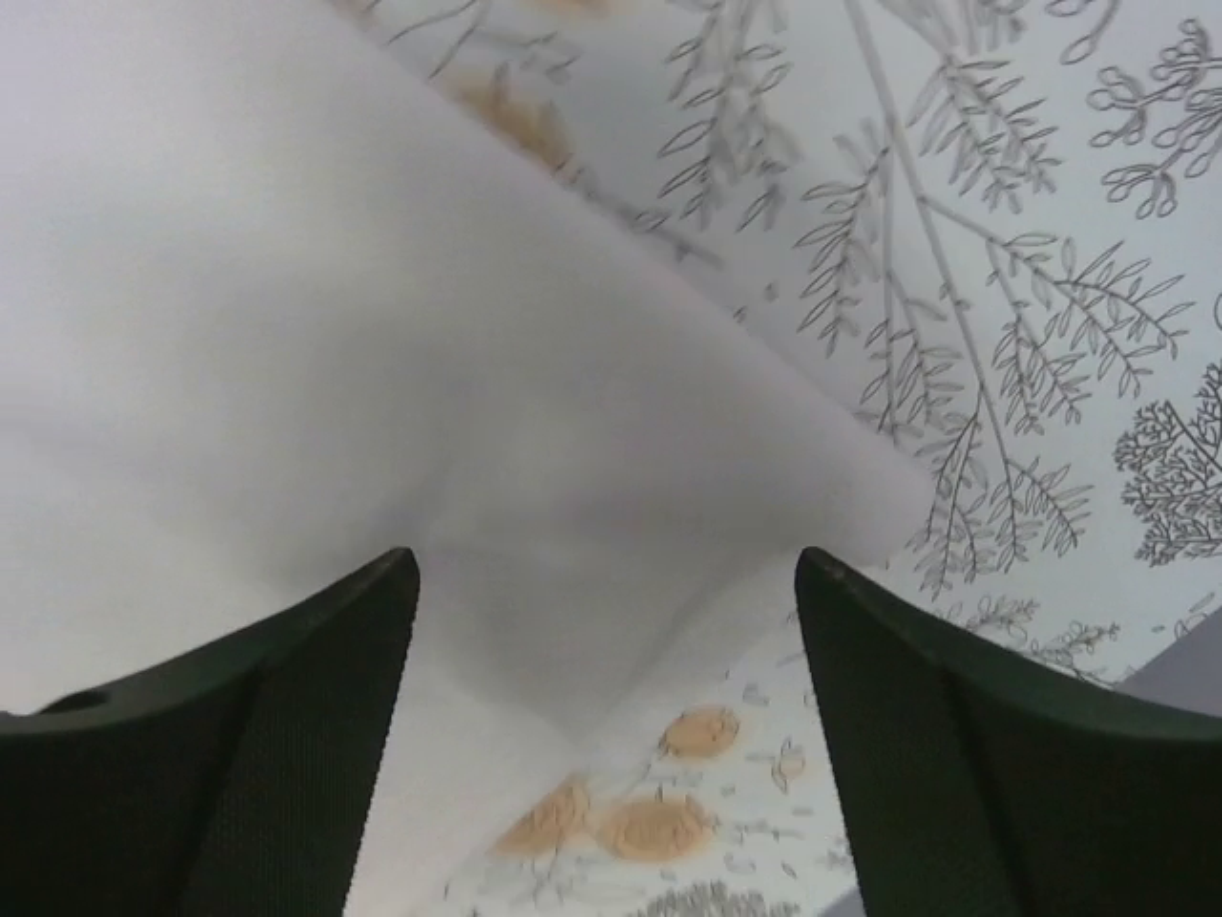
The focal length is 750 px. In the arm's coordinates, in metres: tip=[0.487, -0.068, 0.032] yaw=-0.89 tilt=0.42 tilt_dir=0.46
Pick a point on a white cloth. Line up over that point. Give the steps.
White cloth: at (316, 333)
Where the gripper would land: (599, 526)
Error right in the image ≈ -0.052 m
Error up in the image ≈ 0.044 m
Image right, in the arm's axes = (cos(yaw), sin(yaw)) = (cos(-0.89), sin(-0.89)) = (0.629, -0.777)
Image up, in the arm's axes = (-sin(yaw), cos(yaw)) = (0.777, 0.629)
Move = error right · image right + error up · image up = -0.052 · (0.629, -0.777) + 0.044 · (0.777, 0.629) = (0.001, 0.068) m
Target = tip + move = (0.487, -0.068) + (0.001, 0.068) = (0.488, 0.000) m
Length of the move = √(0.001² + 0.068²) = 0.068 m
Lined up before the move (within 0.02 m)? 0.068 ≥ 0.02, so no
